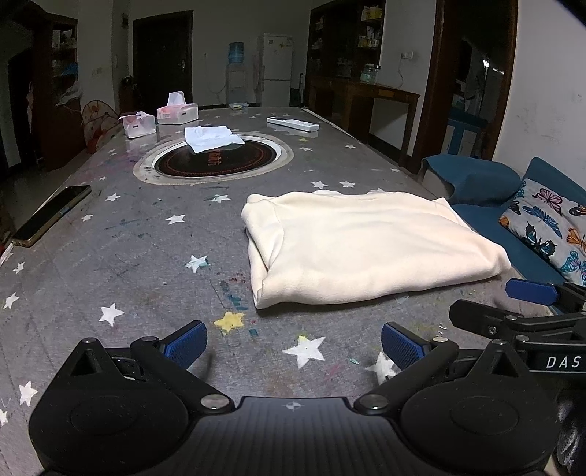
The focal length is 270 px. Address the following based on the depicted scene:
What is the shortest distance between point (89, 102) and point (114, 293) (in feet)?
14.023

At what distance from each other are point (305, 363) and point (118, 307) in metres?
0.158

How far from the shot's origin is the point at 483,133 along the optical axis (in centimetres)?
247.8

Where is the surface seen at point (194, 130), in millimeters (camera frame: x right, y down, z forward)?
(-244, -310, 578)

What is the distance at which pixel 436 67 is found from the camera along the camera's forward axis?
1.654 m

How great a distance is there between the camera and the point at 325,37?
3227 millimetres

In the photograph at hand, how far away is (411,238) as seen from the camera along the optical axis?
25.7cm

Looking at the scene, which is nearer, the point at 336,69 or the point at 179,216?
the point at 179,216

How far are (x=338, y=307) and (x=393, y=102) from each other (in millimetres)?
2848

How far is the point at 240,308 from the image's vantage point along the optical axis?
0.204m

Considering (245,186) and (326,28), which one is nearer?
(245,186)

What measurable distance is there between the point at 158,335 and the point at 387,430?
0.177 meters

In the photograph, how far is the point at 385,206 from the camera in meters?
0.308

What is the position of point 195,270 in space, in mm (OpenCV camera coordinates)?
(-89, 11, 233)

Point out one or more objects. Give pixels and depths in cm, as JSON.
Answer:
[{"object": "loose tissue", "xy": [211, 137], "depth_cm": 55.9}, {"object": "remote control", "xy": [293, 124], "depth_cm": 65.6}, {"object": "round inset hotplate", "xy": [216, 161], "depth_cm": 46.1}, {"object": "bench", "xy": [146, 256], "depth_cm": 24.1}]

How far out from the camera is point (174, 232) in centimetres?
27.5

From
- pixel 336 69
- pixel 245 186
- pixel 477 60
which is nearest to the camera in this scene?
pixel 245 186

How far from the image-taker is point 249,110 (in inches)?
34.60
